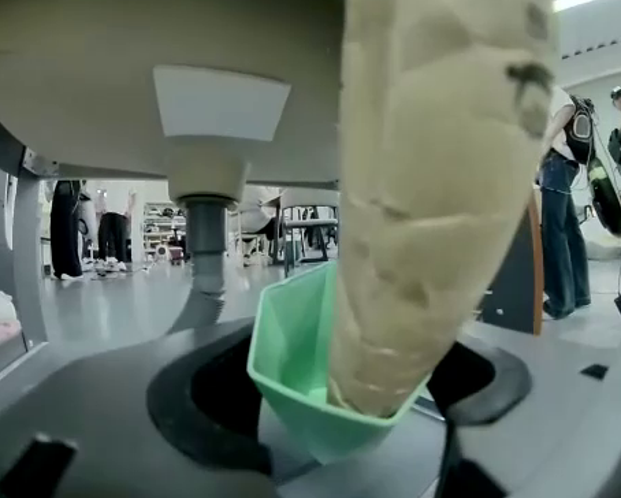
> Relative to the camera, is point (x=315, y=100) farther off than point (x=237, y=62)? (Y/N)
Y
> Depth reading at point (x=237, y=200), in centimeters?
20.4
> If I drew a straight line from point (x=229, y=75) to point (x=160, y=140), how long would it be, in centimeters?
8.1
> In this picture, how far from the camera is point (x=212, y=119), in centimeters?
12.6
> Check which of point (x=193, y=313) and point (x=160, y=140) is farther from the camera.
point (x=193, y=313)
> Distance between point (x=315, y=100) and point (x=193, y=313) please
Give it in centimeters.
20.6
